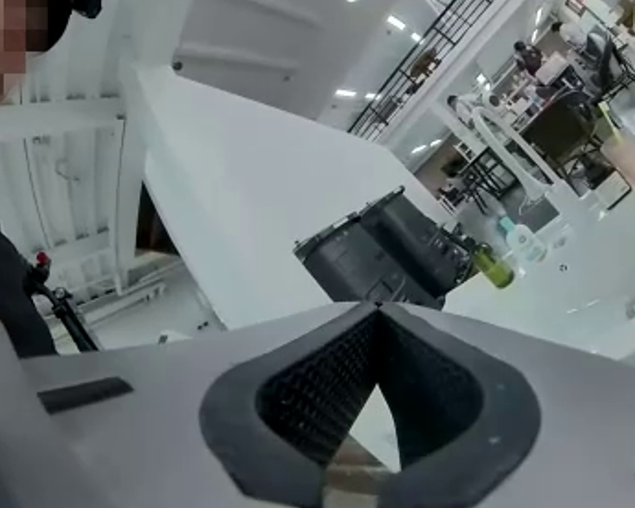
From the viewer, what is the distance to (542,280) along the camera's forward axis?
1.628 ft

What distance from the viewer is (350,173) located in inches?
122.05

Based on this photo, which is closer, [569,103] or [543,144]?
[569,103]

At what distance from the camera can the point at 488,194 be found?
3.821 metres

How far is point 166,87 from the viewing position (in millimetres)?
1338

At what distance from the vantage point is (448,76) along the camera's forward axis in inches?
172.12

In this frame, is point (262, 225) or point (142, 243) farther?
point (142, 243)

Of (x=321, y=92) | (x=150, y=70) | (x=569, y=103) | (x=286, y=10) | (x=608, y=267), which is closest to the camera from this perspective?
(x=608, y=267)

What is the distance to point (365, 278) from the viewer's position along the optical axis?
1.624 metres

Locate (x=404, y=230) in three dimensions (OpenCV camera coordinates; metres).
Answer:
(0.682, -0.165, 2.153)

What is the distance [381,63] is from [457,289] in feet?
21.030

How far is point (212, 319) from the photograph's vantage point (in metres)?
4.430

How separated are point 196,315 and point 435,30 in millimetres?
6993

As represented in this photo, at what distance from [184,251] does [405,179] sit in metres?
3.339

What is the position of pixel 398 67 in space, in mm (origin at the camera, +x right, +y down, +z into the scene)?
(1714, -4126, 5054)

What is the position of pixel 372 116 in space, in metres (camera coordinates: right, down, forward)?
(1.293, -3.336, 6.148)

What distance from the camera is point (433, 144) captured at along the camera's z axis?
18.250 ft

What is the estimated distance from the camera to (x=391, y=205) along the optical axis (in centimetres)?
226.5

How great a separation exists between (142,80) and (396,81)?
5.798 m

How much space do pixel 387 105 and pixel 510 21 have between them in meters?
3.373

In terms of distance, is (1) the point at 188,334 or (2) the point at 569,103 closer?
(2) the point at 569,103

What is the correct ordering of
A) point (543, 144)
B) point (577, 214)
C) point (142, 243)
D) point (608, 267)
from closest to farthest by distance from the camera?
point (608, 267), point (577, 214), point (543, 144), point (142, 243)

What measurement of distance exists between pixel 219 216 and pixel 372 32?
6.007 m
